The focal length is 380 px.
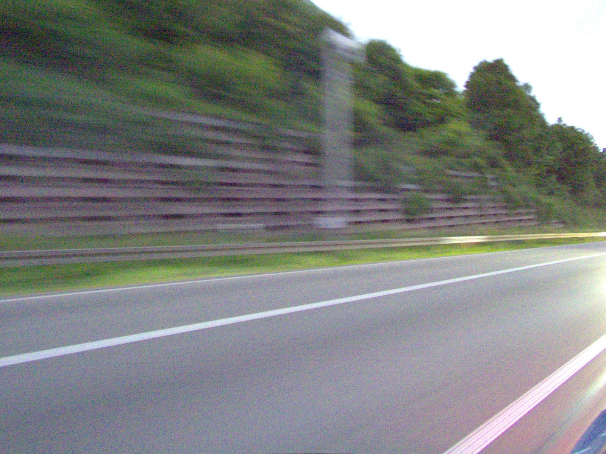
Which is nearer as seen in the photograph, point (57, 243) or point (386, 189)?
point (57, 243)

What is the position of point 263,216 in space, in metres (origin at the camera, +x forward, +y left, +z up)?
(16.28, 1.72, 0.45)

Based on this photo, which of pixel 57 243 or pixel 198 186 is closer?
pixel 57 243

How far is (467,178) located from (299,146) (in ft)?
53.1

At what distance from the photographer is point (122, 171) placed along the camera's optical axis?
42.2ft

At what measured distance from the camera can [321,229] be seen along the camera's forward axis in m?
17.6

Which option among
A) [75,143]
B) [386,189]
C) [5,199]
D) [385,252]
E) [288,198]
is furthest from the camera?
[386,189]

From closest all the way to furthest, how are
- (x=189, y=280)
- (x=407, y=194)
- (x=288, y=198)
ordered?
1. (x=189, y=280)
2. (x=288, y=198)
3. (x=407, y=194)

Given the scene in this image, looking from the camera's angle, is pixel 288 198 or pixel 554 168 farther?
pixel 554 168

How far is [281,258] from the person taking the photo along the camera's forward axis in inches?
512

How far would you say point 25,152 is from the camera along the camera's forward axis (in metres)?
11.3

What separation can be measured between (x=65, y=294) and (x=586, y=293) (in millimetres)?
10591

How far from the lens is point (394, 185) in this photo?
2184cm

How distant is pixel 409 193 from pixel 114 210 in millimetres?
16407

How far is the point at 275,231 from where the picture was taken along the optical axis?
16.3 m

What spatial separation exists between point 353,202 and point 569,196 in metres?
55.6

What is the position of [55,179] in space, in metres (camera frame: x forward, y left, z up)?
(11.91, 7.68, 1.43)

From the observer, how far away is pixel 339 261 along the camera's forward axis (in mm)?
13325

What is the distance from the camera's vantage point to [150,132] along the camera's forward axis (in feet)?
45.1

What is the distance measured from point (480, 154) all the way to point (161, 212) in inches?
1072

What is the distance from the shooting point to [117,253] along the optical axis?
29.5ft

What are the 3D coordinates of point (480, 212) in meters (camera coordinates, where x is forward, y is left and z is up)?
(28.25, -13.52, 1.08)

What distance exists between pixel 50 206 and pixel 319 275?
326 inches
